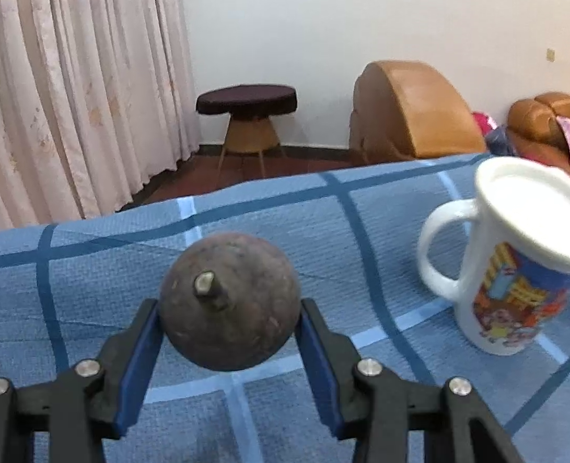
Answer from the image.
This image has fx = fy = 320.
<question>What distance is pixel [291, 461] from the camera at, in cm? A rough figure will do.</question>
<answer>Approximately 13 centimeters</answer>
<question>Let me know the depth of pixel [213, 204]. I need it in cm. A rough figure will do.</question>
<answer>Approximately 21 centimeters</answer>
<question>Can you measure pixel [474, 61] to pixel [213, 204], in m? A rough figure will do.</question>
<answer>Approximately 2.53 meters</answer>
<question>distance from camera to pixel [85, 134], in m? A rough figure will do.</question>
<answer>Approximately 1.19 meters</answer>
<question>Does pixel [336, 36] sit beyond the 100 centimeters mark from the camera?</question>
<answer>Yes</answer>
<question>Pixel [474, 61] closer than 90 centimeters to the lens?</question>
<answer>No</answer>
